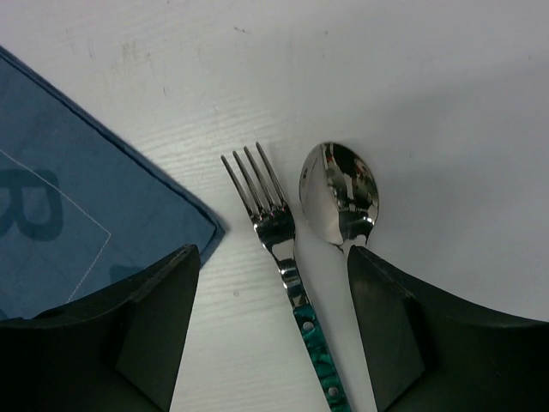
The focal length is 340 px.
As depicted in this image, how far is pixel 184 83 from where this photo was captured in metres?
0.191

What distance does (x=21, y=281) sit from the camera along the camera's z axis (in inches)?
8.57

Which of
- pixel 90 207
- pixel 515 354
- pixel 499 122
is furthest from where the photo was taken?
pixel 90 207

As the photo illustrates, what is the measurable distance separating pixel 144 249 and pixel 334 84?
0.148m

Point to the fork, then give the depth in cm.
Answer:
(279, 233), 19.6 cm

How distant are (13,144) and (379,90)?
21.9 cm

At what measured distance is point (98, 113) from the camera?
0.647ft

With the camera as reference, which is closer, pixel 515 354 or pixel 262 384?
pixel 515 354

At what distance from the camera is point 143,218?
0.669 ft

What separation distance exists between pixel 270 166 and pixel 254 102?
3.7 cm

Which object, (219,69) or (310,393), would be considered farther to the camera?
(310,393)

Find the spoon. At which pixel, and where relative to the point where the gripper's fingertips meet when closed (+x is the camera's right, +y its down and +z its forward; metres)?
(339, 193), offset (0.034, -0.026, 0.022)

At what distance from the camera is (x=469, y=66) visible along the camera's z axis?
178 millimetres

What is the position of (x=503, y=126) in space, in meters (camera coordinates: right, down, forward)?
(0.126, -0.042, 0.181)

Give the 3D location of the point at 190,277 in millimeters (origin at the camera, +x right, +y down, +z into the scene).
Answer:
(-33, 29, 136)

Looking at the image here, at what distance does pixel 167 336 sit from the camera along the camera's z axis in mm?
107

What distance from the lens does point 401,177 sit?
0.189 meters

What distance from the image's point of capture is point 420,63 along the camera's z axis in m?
0.179

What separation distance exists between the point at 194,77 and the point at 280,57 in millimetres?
50
